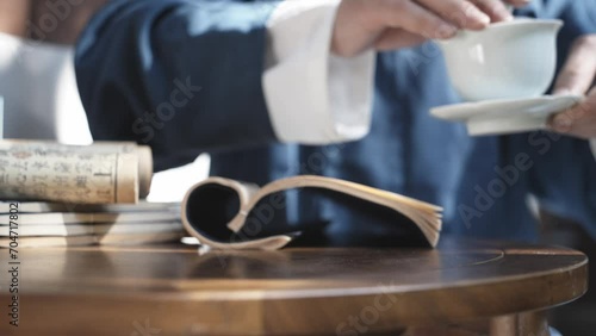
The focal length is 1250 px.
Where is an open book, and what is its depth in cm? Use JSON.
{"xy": [246, 199], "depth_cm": 86.5}
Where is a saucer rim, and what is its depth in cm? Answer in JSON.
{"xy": [491, 103], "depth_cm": 89.1}
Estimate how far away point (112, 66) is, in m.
1.043
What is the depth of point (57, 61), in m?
1.308
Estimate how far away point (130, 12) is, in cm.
107.9
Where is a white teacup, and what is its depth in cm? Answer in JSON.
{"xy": [503, 60], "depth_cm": 95.6}
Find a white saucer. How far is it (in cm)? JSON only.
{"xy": [506, 113], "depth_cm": 91.9}
